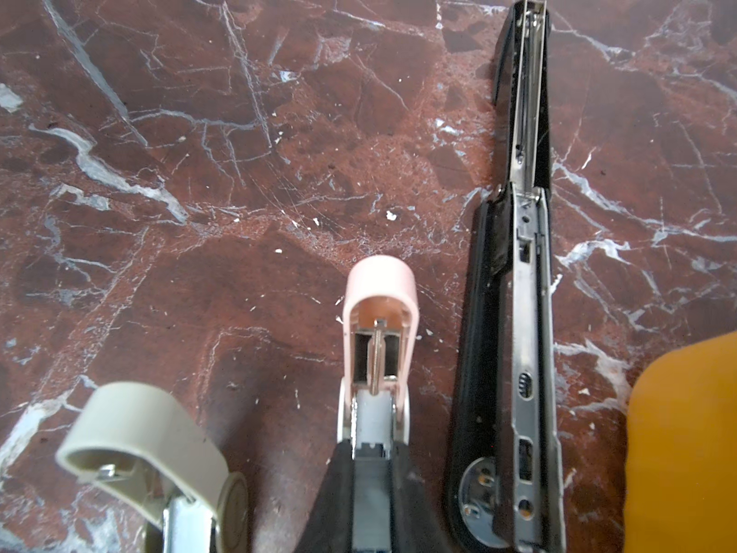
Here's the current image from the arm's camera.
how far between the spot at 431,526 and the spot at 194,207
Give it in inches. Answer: 7.1 in
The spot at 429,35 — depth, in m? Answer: 0.231 m
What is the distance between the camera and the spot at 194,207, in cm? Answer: 17.7 cm
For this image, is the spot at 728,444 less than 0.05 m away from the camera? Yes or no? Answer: no
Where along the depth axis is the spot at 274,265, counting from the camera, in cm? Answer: 16.6 cm
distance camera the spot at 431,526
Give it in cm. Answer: 6.2 cm
